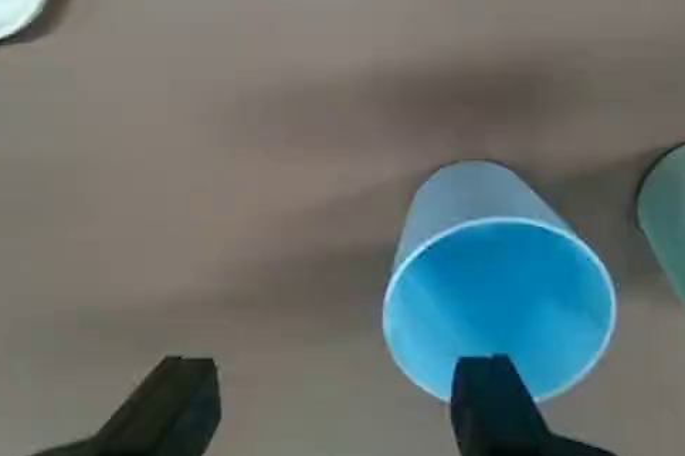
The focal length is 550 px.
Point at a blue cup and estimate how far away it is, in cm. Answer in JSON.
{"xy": [492, 276], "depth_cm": 24.8}
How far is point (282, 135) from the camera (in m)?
0.25
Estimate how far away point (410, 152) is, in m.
0.25
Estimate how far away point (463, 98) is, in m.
0.24
